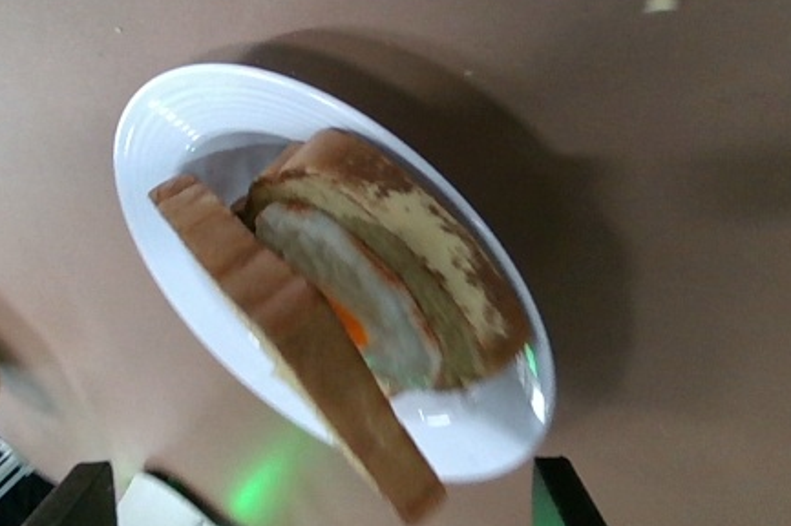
**Question:** What direction, left or right, puts the gripper in line with the plate at column 150, row 137? Tell me briefly.
**Answer:** Hmm, left.

**Question:** How far does the hand need to go straight ahead to be even with the plate at column 150, row 137? Tell me briefly.
**Answer:** About 6 in.

**Question:** Relative move from jaws to the slice at column 315, row 357? Tell me briefly.
**Answer:** You'd move 0 in left, 0 in up and 2 in forward.

**Question:** Determine the vertical component, in the gripper camera image, of the plate at column 150, row 137's offset from the gripper's pointing line. Tell me briefly.
**Answer:** Target offset 3 in up.

